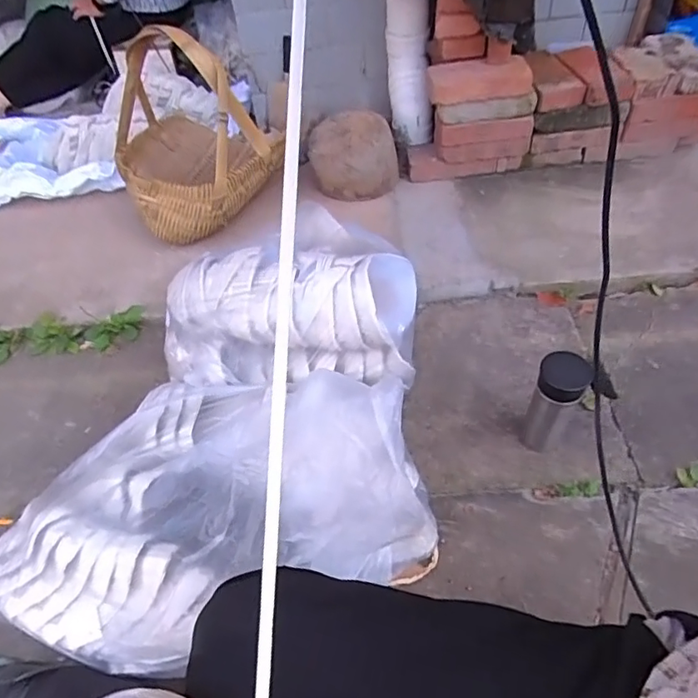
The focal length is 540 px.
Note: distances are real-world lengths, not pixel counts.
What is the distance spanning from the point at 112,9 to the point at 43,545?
5.281ft

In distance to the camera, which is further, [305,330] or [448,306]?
[448,306]

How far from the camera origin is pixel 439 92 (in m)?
1.362

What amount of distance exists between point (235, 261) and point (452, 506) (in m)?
0.570

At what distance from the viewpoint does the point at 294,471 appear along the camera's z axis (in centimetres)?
72.6

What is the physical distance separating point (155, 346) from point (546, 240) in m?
0.970

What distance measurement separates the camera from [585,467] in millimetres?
954

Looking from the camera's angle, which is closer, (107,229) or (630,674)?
(630,674)

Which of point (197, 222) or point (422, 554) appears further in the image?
point (197, 222)

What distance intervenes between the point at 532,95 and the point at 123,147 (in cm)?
105.8

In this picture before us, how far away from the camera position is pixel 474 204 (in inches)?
56.95

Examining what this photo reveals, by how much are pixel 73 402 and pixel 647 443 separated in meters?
1.124

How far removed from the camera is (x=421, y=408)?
3.455 ft

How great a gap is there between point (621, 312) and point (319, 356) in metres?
0.699

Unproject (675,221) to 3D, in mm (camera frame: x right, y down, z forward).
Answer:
(810, -314, 1349)

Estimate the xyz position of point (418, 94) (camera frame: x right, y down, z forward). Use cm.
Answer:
(19.3, -70.8, 150.6)

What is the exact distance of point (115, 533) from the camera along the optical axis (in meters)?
0.711

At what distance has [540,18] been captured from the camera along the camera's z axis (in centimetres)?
148.0

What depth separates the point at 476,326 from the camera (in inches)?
46.97

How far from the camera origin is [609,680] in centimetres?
38.2

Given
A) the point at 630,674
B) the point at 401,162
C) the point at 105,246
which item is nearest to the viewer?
the point at 630,674

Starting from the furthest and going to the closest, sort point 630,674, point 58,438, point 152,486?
point 58,438 > point 152,486 > point 630,674

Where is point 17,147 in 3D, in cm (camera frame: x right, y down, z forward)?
(-110.2, -66.9, 177.0)
